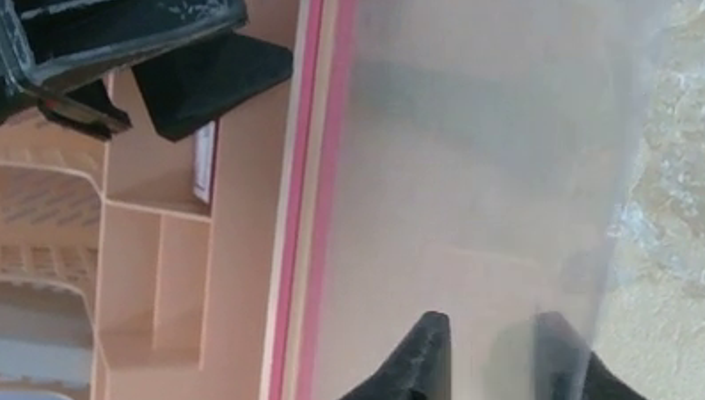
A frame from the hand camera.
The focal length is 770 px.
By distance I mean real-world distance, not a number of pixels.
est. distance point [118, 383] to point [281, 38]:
20 cm.
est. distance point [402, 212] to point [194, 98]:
14 cm.
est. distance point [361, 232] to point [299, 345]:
8 cm.
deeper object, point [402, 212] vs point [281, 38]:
Point [281, 38].
